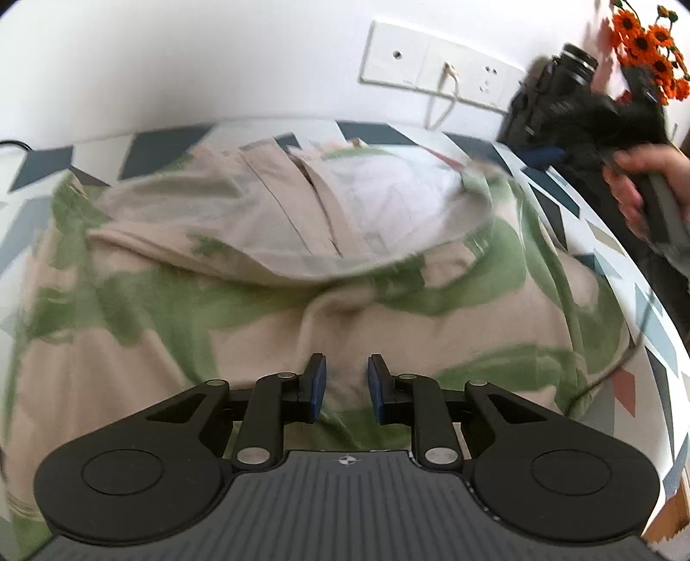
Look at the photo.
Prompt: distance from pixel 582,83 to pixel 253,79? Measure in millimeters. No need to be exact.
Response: Approximately 486 millimeters.

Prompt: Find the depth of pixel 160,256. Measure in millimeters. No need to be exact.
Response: Its depth is about 164 millimeters.

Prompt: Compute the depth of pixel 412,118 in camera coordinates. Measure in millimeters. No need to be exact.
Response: That's 421 millimeters.

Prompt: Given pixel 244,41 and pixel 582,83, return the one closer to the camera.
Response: pixel 244,41

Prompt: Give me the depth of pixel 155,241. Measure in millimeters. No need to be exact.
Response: Pixel 155,241 sits about 166 millimeters away.

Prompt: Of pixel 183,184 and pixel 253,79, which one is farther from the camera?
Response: I think pixel 253,79.

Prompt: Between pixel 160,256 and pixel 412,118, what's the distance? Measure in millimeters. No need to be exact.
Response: The distance is about 402 millimeters.

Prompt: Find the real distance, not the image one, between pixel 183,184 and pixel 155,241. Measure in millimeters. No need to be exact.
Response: Just about 82 millimeters.

